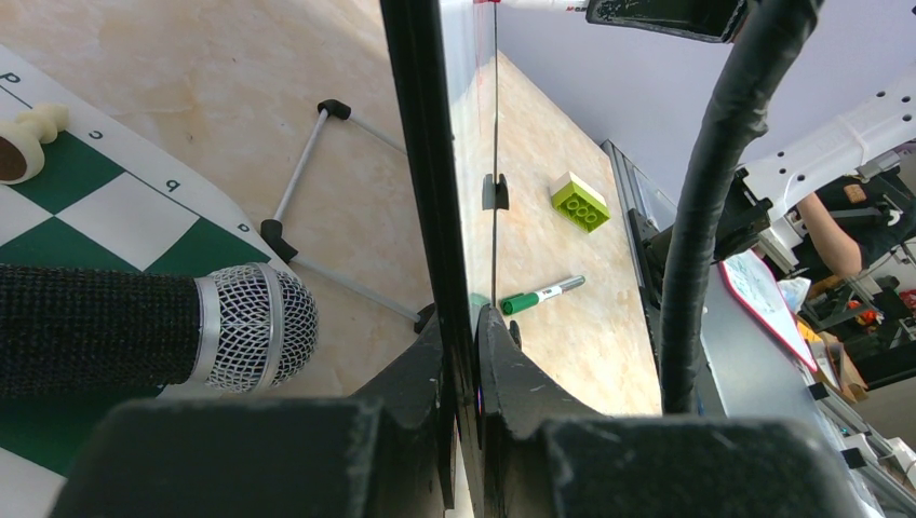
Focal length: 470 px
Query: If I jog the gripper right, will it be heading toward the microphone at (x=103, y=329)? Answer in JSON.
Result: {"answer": false}
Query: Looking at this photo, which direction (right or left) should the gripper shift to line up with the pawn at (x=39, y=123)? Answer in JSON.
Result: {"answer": "left"}
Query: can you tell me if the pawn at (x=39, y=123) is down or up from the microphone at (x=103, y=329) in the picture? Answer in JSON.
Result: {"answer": "up"}
